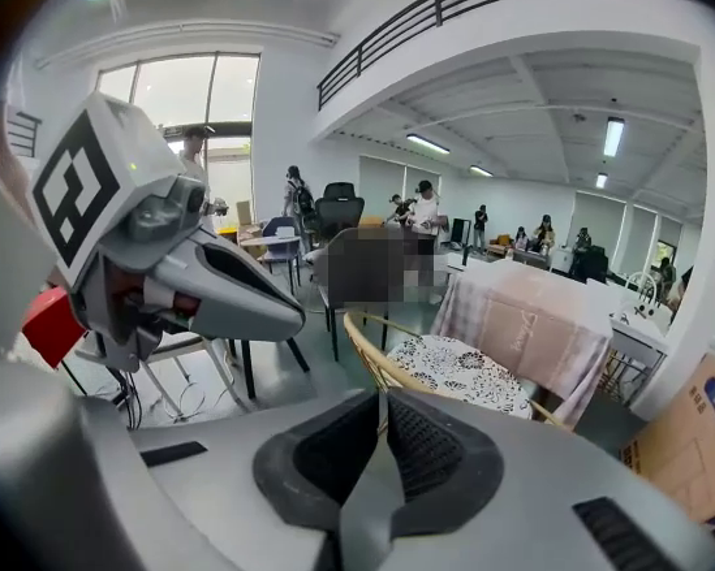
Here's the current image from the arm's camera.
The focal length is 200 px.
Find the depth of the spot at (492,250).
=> Approx. 454 cm
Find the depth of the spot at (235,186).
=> Approx. 359 cm
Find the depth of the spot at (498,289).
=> Approx. 62 cm
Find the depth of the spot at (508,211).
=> Approx. 447 cm
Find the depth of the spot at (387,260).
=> Approx. 93 cm
